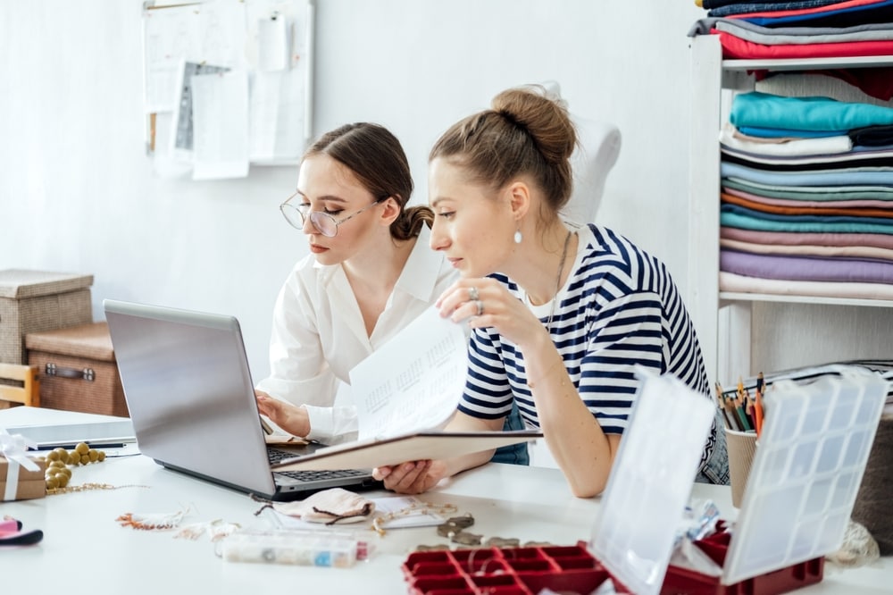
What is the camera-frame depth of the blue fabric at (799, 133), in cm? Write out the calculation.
Edges: (737, 131), (844, 135)
Real size parallel to the image plane ≈ 20.8 cm
Apparent size = √((844 − 737)² + (135 − 131)²) = 107 px
Focal length ≈ 980 px
Depth = focal length × real size / apparent size = 980 × 20.8 / 107 = 190.5 cm
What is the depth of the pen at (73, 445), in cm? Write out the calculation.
Edges: (36, 447), (126, 443)
Real size parallel to the image plane ≈ 13.9 cm
Apparent size = √((126 − 36)² + (447 − 443)²) = 90 px
Depth = focal length × real size / apparent size = 980 × 13.9 / 90 = 151.4 cm
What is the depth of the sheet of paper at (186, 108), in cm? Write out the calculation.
Edges: (206, 63), (187, 153)
Real size parallel to the image plane ≈ 29.5 cm
Apparent size = √((206 − 187)² + (153 − 63)²) = 92 px
Depth = focal length × real size / apparent size = 980 × 29.5 / 92 = 314.2 cm
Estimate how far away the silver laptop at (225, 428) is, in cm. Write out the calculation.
Edges: (104, 301), (374, 482)
Real size parallel to the image plane ≈ 42.8 cm
Apparent size = √((374 − 104)² + (482 − 301)²) = 325 px
Depth = focal length × real size / apparent size = 980 × 42.8 / 325 = 129.1 cm
